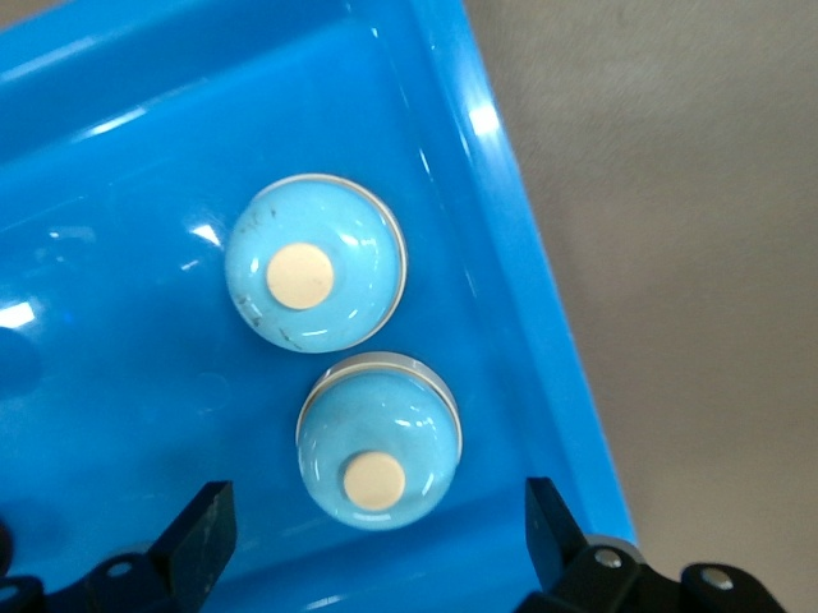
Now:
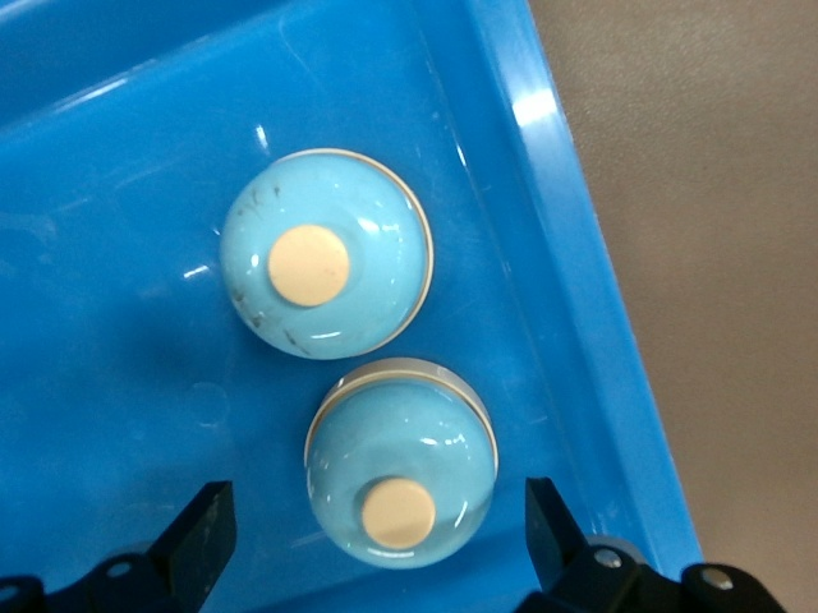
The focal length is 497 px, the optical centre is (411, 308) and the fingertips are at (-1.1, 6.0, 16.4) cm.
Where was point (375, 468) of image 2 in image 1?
[356, 444]
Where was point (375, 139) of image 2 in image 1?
[357, 163]
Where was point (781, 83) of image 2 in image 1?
[702, 120]
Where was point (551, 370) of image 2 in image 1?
[507, 362]
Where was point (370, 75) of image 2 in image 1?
[353, 109]
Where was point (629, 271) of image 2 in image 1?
[575, 278]
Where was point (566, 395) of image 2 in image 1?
[519, 383]
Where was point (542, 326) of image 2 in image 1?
[498, 324]
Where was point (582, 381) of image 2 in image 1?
[529, 371]
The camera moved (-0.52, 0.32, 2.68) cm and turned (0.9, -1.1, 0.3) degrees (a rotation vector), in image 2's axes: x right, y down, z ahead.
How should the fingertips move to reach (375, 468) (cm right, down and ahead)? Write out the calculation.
Match in image 1: (356, 444)
Lens distortion: small
With the camera's turn undone = (356, 444) rotated by (-0.9, 1.1, -0.3) degrees = (366, 452)
Parallax in y = 452 - 468 = -16 px
Pixels from centre = 452 - 308 = 144 px
Depth = (focal length * move down - pixels from centre * move ahead) / parallax = (497 * 0.32 - 144 * 2.68) / (-16) = (159.04 - 385.92) / (-16) = -226.88 / (-16) = 14.2 cm
Right of the camera = (x - centre x) * depth / focal length = (375 - 411) * 14.2 / 497 = -1.0 cm
Down from the camera = (y - centre y) * depth / focal length = (468 - 308) * 14.2 / 497 = 4.6 cm
Offset = (right, down, depth) - fingertips = (-1.0, 4.6, 14.2) - (-1.1, 6.0, 16.4) = (0.1, -1.4, -2.2) cm
Between the fingers? maybe
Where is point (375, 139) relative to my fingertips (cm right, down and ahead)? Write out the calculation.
Match in image 1: (357, 163)
Lens distortion: small
With the camera's turn undone = (357, 163) rotated by (-0.9, 1.1, -0.3) degrees = (366, 172)
Parallax in y = 172 - 139 = 33 px
Pixels from centre = 172 - 308 = -136 px
Depth = (focal length * move down - pixels from centre * move ahead) / parallax = (497 * 0.32 - (-136) * 2.68) / 33 = (159.04 - (-364.48)) / 33 = 523.52 / 33 = 15.9 cm
Right of the camera = (x - centre x) * depth / focal length = (375 - 411) * 15.9 / 497 = -1.2 cm
Down from the camera = (y - centre y) * depth / focal length = (139 - 308) * 15.9 / 497 = -5.4 cm
Offset = (right, down, depth) - fingertips = (-1.2, -5.4, 15.9) - (-1.1, 6.0, 16.4) = (-0.1, -11.4, -0.5) cm
Between the fingers? no
